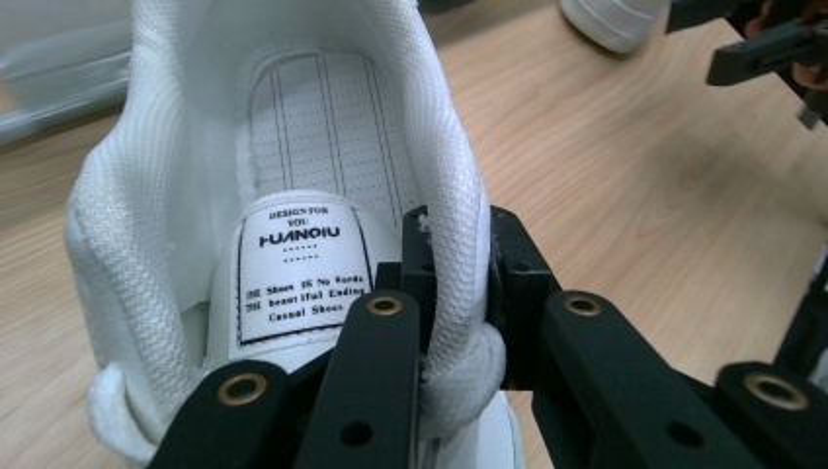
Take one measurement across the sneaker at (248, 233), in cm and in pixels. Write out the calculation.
Physical size ≈ 8.2 cm
Endpoints: (67, 233), (489, 233)
Size in the image = 489 − 67 = 422 px
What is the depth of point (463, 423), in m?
0.078
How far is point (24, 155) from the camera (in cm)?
18.8
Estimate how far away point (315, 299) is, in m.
0.101
